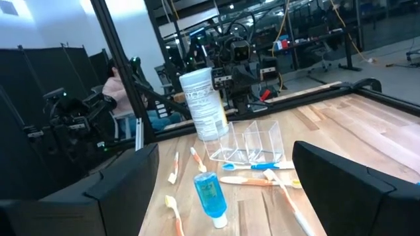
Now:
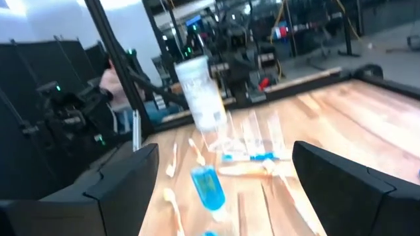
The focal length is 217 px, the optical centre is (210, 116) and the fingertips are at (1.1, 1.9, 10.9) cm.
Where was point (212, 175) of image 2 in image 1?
[214, 182]
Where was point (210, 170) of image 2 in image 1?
[212, 177]
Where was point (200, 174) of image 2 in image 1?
[202, 180]
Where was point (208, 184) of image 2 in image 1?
[210, 190]
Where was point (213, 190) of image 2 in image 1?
[215, 196]
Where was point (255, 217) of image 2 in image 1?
[255, 225]
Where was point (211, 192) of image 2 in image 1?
[212, 198]
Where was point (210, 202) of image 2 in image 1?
[212, 208]
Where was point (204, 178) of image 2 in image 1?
[206, 184]
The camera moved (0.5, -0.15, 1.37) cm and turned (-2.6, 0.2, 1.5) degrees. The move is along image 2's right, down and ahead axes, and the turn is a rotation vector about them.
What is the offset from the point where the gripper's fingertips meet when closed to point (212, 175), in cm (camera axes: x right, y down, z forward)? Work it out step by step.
In image 1: (214, 182)
Lens distortion: small
Corrected for the turn = (214, 182) rotated by (2.6, -0.2, -1.5) degrees = (215, 171)
Disparity in y = 171 - 175 = -4 px, too small to triangulate
Estimated depth ~ 30.4 cm
Right of the camera = (x - centre x) * depth / focal length = (212 - 210) * 30.4 / 217 = 0.3 cm
Down from the camera = (y - centre y) * depth / focal length = (175 - 116) * 30.4 / 217 = 8.3 cm
From the fingertips = (right, down, depth) - fingertips = (0.3, 8.3, 30.4) - (1.1, 1.9, 10.9) = (-0.8, 6.4, 19.5) cm
Would the fingertips close on that exact spot? no
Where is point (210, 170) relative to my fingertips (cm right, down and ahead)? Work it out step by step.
In image 1: (212, 177)
Lens distortion: small
Corrected for the turn = (212, 177) rotated by (2.6, -0.2, -1.5) degrees = (213, 166)
Disparity in y = 166 - 170 = -4 px, too small to triangulate
Estimated depth ~ 30.4 cm
Right of the camera = (x - centre x) * depth / focal length = (210 - 210) * 30.4 / 217 = 0.0 cm
Down from the camera = (y - centre y) * depth / focal length = (170 - 116) * 30.4 / 217 = 7.6 cm
From the fingertips = (right, down, depth) - fingertips = (0.0, 7.6, 30.4) - (1.1, 1.9, 10.9) = (-1.1, 5.7, 19.5) cm
Would the fingertips close on that exact spot? no
